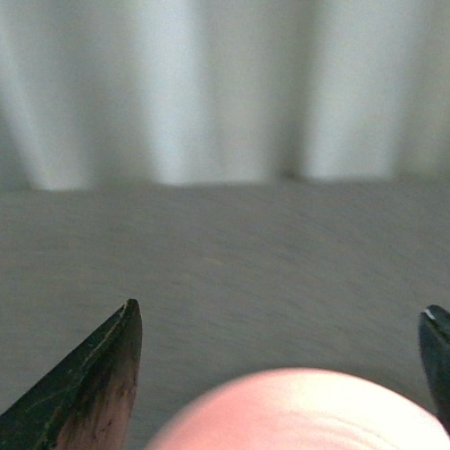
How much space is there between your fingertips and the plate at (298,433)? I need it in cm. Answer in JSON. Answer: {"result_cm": 24.7}
